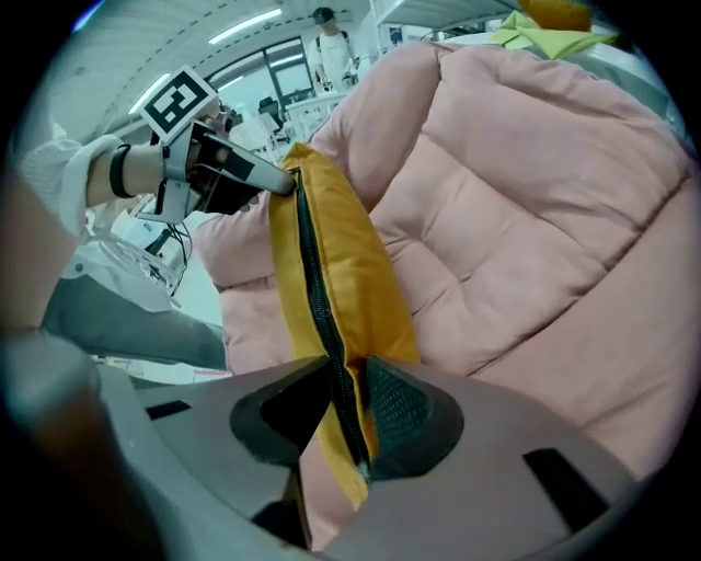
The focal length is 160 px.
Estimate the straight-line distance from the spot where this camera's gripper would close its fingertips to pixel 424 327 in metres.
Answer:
0.149

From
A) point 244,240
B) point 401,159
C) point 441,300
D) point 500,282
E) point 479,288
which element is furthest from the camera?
point 244,240

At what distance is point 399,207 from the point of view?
0.816 ft

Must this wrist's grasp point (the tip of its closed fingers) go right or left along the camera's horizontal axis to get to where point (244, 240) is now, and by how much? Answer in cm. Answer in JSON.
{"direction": "left", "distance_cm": 20.4}

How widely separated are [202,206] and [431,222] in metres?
0.301

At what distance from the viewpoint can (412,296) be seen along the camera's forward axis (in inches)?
9.20

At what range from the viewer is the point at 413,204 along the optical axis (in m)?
0.230

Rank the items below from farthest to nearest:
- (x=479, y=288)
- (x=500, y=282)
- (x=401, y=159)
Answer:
(x=401, y=159)
(x=479, y=288)
(x=500, y=282)

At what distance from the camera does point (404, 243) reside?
0.261 metres

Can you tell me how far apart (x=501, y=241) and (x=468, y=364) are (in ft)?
0.473

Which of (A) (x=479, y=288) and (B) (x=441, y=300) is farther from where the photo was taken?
(B) (x=441, y=300)

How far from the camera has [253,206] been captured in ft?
0.890

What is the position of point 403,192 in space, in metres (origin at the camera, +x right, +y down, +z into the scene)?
(0.084, -0.135, 0.238)

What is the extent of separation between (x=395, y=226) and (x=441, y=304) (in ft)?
0.467

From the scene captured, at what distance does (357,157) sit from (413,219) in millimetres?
153

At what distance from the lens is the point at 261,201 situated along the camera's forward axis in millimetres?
271

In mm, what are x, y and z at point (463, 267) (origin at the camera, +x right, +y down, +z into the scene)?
(143, -12, 184)

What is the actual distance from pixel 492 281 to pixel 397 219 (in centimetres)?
16.7

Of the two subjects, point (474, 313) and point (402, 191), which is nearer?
point (474, 313)

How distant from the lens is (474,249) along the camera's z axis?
16.7 cm

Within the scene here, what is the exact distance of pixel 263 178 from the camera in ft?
0.456

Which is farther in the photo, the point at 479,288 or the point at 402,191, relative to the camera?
the point at 402,191

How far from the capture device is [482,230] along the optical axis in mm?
158

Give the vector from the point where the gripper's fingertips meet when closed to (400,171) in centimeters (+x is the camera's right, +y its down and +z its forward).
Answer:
(9.1, -23.2, 13.7)

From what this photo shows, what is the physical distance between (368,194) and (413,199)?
0.334 ft

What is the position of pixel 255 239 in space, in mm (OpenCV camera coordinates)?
(-188, -76, 300)
